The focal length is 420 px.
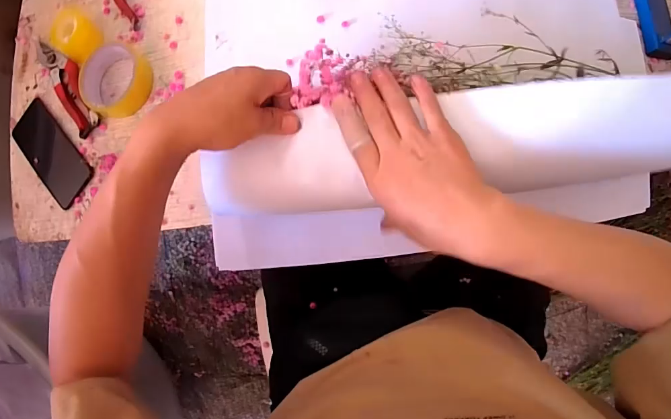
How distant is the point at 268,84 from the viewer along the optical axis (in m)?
0.343

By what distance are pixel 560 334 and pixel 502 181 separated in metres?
1.099

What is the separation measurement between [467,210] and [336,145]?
130 millimetres

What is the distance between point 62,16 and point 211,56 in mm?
229

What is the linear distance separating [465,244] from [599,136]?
0.154 m

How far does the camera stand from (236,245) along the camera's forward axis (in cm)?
47.0

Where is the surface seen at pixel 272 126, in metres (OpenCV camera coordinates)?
(-0.057, -0.073, 0.363)

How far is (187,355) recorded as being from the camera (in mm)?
1111

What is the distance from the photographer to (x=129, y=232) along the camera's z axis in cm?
28.1

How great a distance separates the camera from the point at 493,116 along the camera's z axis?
1.073 ft

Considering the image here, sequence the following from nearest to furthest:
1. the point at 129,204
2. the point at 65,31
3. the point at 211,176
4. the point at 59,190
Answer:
1. the point at 129,204
2. the point at 211,176
3. the point at 65,31
4. the point at 59,190

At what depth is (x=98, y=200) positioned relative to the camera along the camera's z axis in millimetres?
283

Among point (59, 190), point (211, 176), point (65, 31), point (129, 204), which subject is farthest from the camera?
point (59, 190)

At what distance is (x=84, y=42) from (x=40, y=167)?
472 mm

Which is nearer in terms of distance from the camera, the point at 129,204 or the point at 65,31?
the point at 129,204

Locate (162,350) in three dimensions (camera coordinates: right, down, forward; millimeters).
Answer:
(-513, 435, 1113)

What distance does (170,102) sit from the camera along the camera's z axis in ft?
0.975

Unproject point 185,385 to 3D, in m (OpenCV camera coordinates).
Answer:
(-0.451, 0.546, 1.120)

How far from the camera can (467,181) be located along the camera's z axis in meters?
0.303

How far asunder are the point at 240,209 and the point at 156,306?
2.856ft

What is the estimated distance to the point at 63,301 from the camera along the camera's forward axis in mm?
266

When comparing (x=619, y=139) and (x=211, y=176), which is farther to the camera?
(x=211, y=176)

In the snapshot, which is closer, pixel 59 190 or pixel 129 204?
pixel 129 204
